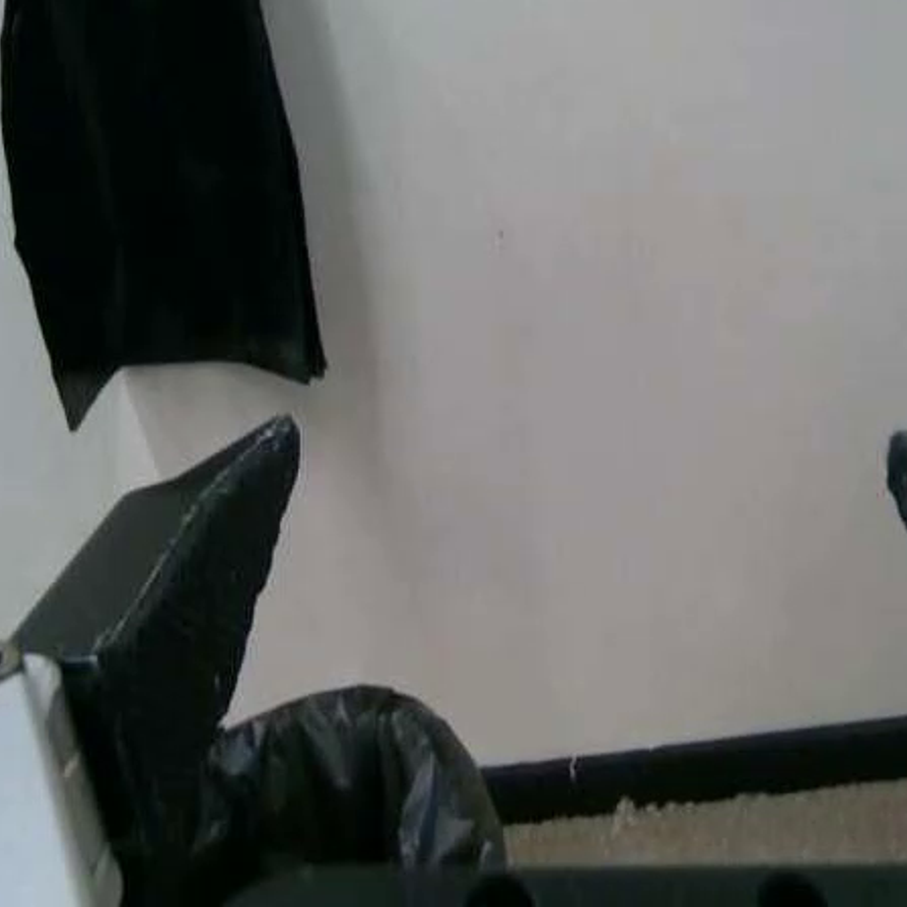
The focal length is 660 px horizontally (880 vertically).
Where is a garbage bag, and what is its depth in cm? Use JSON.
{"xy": [151, 165], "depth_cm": 45.4}
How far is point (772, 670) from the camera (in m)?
0.587
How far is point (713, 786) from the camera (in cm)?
62.2
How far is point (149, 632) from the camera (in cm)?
7.6
